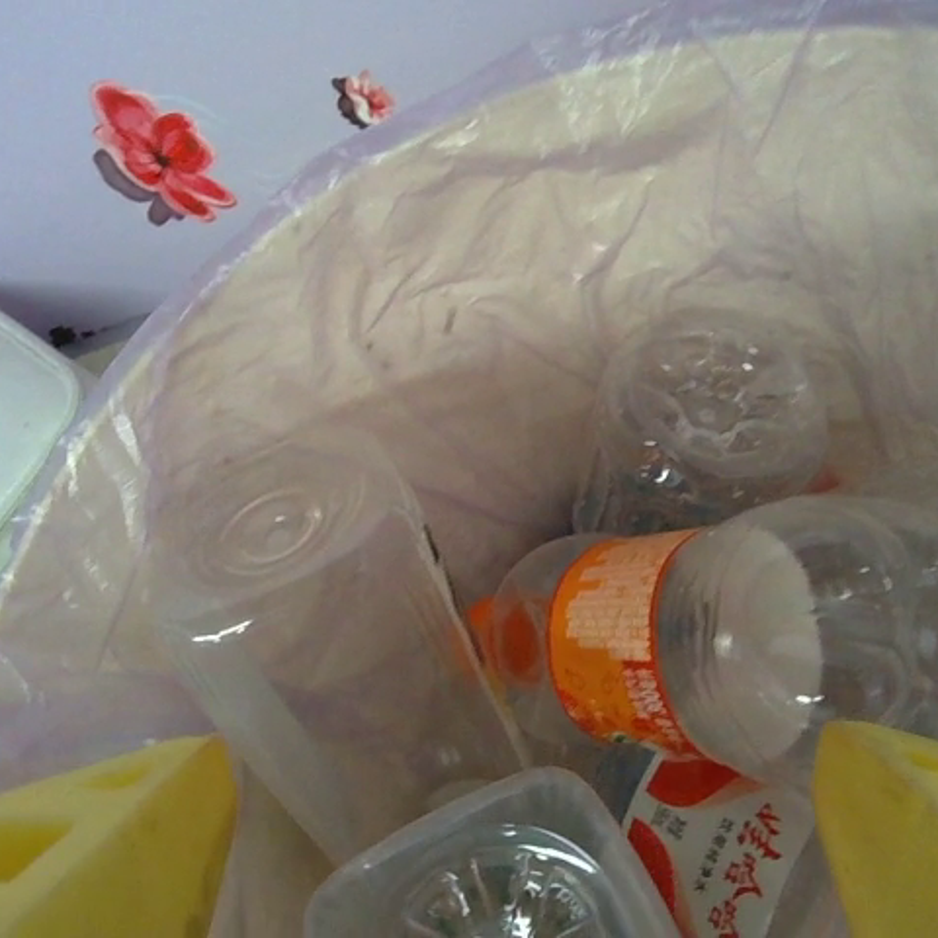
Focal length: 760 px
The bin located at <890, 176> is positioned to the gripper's right.
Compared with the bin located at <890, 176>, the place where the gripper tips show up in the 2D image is lower.
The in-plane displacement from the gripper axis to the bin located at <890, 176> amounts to 7.9 centimeters to the right and 6.2 centimeters up.
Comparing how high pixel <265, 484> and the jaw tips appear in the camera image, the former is higher.
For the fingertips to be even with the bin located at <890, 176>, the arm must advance 10.3 centimeters.
